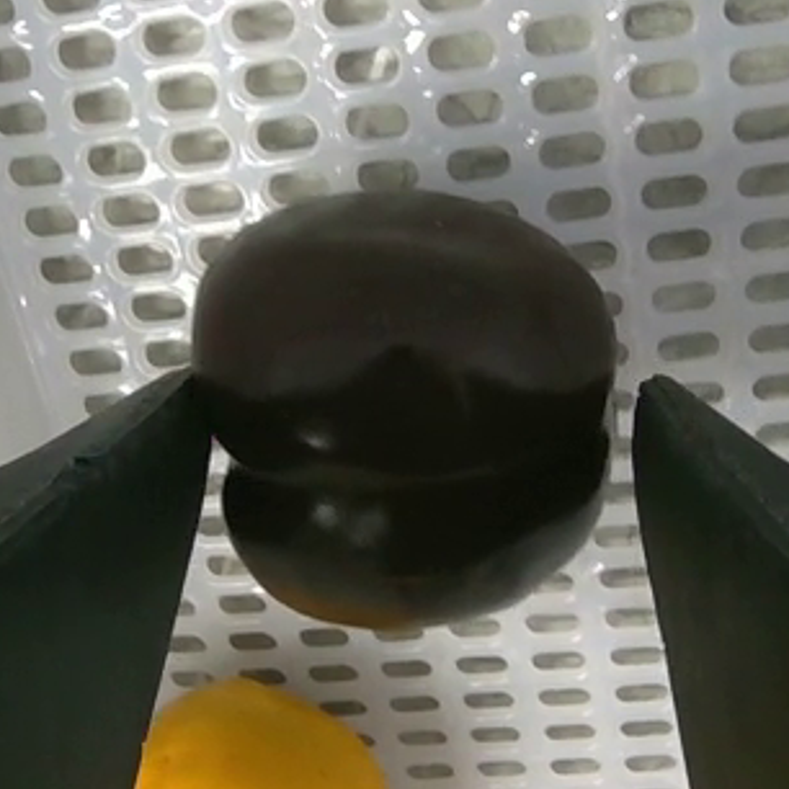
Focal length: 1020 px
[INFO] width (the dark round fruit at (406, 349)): 5.5 centimeters
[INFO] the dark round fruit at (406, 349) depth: 13.2 centimeters
